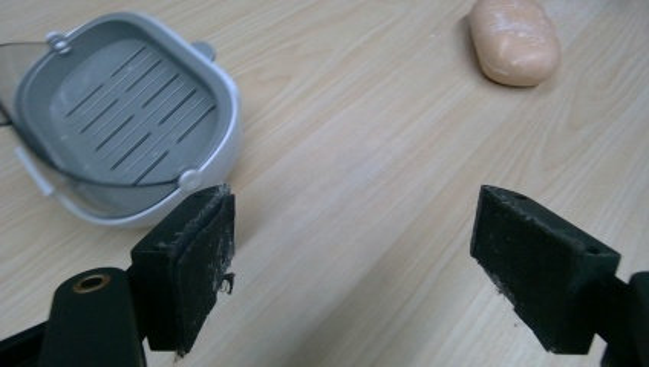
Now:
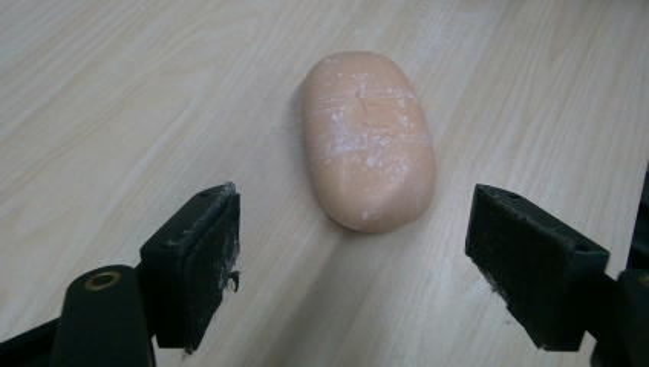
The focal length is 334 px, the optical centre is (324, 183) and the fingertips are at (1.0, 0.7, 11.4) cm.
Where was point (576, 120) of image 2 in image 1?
out of view
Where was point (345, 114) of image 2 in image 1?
[504, 14]
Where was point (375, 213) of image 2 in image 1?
[522, 61]
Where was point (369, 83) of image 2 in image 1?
[520, 3]
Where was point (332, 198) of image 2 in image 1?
[494, 53]
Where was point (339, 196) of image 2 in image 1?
[499, 50]
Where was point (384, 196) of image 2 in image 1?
[529, 52]
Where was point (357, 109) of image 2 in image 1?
[512, 13]
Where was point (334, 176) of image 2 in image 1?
[496, 41]
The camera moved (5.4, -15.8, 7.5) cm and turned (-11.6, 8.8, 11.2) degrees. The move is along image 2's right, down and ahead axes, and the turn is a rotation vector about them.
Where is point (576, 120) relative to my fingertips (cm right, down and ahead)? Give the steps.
Match in image 1: out of view, so can't triangulate
Estimated depth ~ 18.8 cm
Right of the camera ~ 14.4 cm
Down from the camera ~ -3.6 cm
From the fingertips = (right, down, depth) - fingertips = (14.4, -3.6, 18.8) - (1.0, 0.7, 11.4) = (13.4, -4.3, 7.4) cm
Would the fingertips close on that exact spot? no
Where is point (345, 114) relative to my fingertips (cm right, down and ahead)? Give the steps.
Match in image 1: (504, 14)
Lens distortion: small
With the camera's turn undone = (504, 14) rotated by (11.6, -8.8, -11.2) degrees = (418, -98)
Shift in y = -98 - 114 = -212 px
Pixels from centre = -98 - 183 = -281 px
Depth = (focal length * move down - pixels from centre * move ahead) / shift = (334 * (-15.8) - (-281) * 7.5) / (-212) = (-5277.2 - (-2107.5)) / (-212) = -3169.7 / (-212) = 15.0 cm
Right of the camera = (x - centre x) * depth / focal length = (345 - 324) * 15.0 / 334 = 0.9 cm
Down from the camera = (y - centre y) * depth / focal length = (114 - 183) * 15.0 / 334 = -3.1 cm
From the fingertips = (right, down, depth) - fingertips = (0.9, -3.1, 15.0) - (1.0, 0.7, 11.4) = (-0.1, -3.8, 3.6) cm
Would the fingertips close on that exact spot? no
